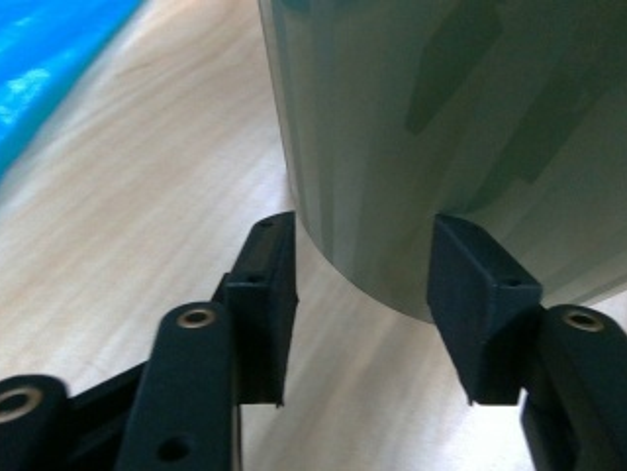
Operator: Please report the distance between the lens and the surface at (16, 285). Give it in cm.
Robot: ~17.1cm
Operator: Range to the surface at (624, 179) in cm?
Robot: ~8.4cm
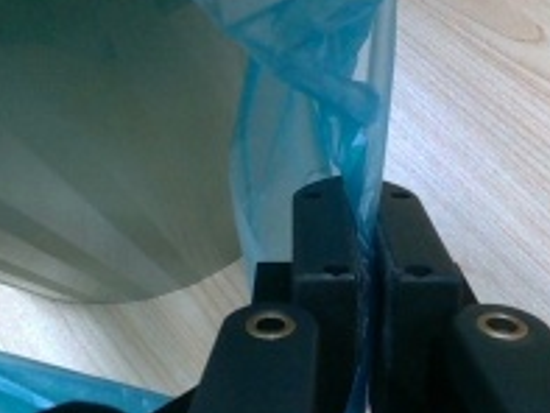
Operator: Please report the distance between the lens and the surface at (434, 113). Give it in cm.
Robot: ~23.5cm
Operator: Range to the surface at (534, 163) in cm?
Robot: ~22.3cm
